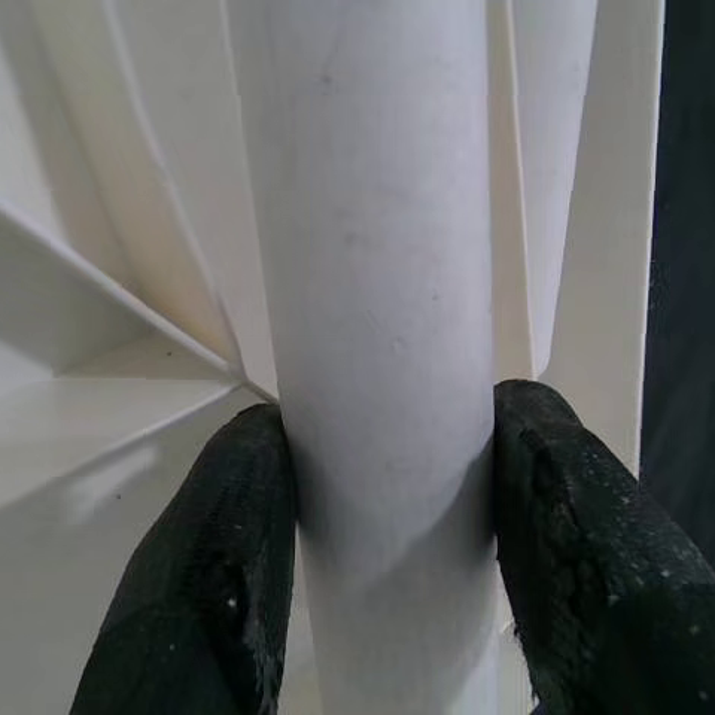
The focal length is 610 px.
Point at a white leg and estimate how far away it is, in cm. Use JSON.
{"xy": [374, 343], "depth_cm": 7.7}
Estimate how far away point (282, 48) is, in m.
0.071
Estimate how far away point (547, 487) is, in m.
0.071
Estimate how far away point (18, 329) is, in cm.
11.3
